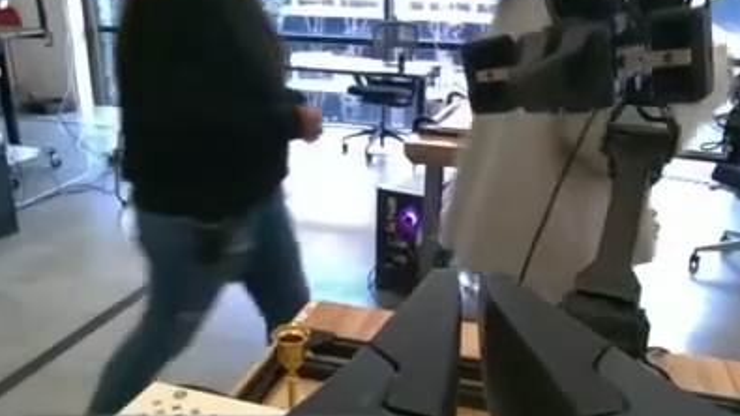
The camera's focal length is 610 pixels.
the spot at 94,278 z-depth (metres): 3.03
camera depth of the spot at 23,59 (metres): 5.12
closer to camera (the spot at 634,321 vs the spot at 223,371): spot at 634,321
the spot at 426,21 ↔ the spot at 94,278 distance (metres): 3.10
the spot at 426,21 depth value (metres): 4.80
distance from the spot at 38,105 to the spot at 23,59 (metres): 0.42
